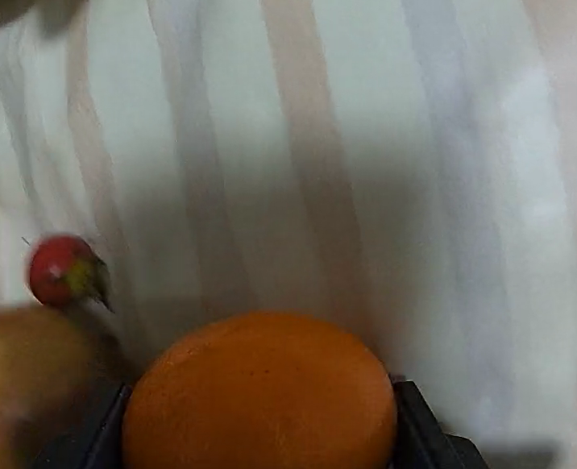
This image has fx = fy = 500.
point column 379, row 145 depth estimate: 10.2 cm
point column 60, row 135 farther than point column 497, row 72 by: 4.4 cm
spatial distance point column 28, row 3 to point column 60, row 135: 5.7 cm
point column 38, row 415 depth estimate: 11.2 cm
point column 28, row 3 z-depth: 14.3 cm
